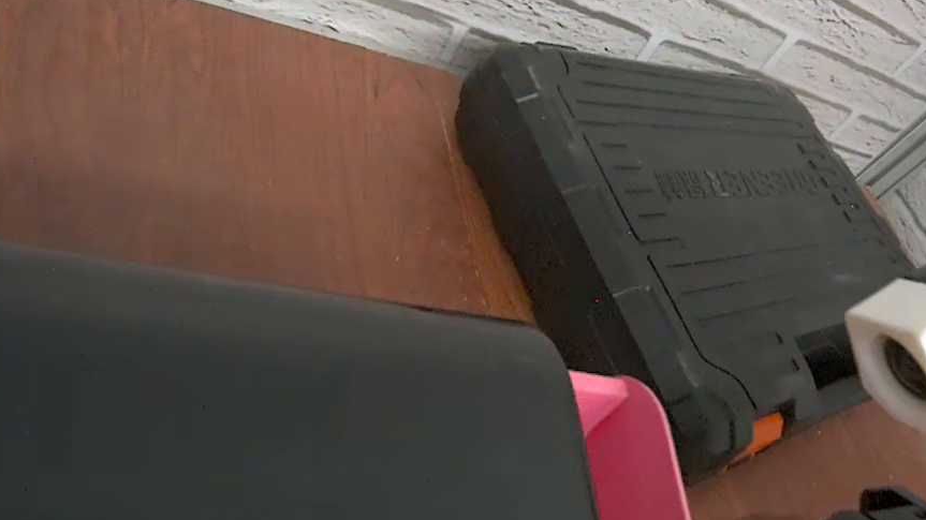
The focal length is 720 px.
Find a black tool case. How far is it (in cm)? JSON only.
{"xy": [697, 237], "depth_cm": 45.1}
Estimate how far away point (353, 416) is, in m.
0.151
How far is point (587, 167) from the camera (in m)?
0.429
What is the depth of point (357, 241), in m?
0.409
